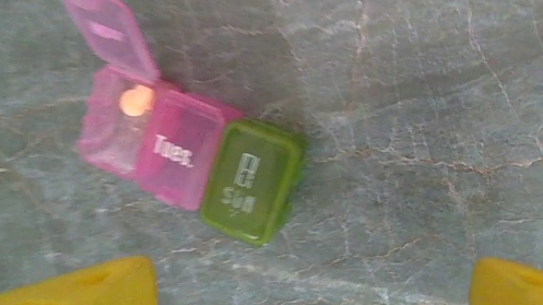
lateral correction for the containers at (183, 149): left
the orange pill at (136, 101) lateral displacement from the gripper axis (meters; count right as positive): -0.070
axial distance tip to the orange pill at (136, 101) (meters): 0.086
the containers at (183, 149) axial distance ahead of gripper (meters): 0.065
